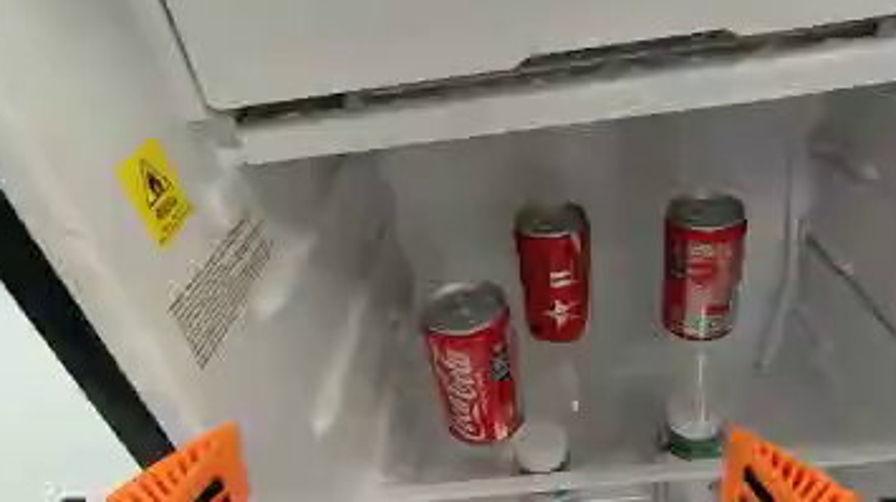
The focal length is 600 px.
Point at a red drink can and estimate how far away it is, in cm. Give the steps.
Location: (551, 230)
Edges: (552, 205), (552, 341)
Apparent size = 341 - 205 = 136 px
Real size ≈ 10.8 cm
Distance from the camera = focal length * real size / apparent size = 600 * 10.8 / 136 = 47.6 cm
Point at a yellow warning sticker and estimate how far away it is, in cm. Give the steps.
Location: (147, 177)
Edges: (134, 153), (175, 229)
Apparent size = sqrt((175 - 134)^2 + (229 - 153)^2) = 86 px
Real size ≈ 3.0 cm
Distance from the camera = focal length * real size / apparent size = 600 * 3.0 / 86 = 20.9 cm
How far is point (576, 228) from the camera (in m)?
0.442
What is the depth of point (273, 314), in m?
0.304
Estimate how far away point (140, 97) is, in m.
0.217
